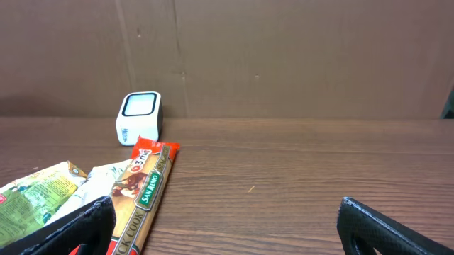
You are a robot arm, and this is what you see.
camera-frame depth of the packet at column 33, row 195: 0.279 m
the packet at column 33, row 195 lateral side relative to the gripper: Left
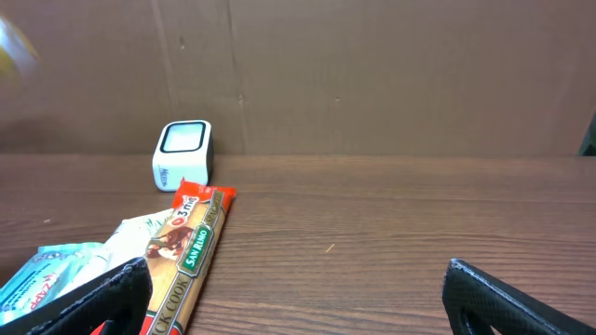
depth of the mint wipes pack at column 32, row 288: 0.292 m
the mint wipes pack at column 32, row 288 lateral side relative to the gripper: Left
